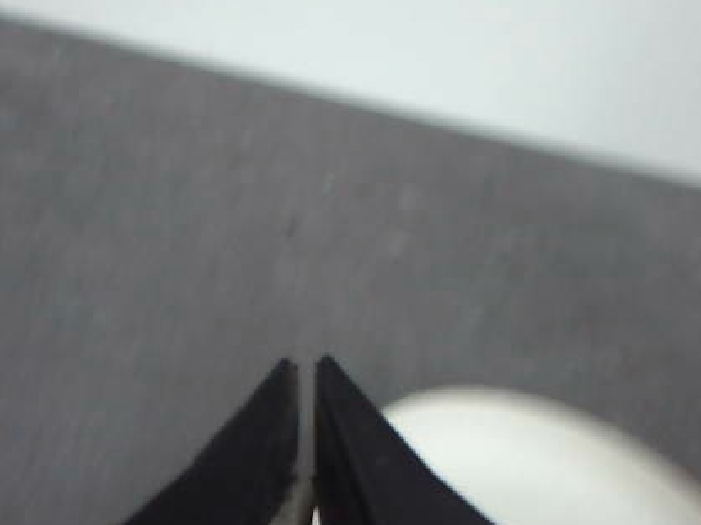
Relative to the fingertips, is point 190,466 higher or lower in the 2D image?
lower
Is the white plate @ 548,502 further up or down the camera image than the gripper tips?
down
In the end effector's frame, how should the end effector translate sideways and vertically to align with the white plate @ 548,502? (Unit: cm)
right 11.3 centimetres, down 19.1 centimetres
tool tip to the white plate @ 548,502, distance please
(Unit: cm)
28.9 centimetres
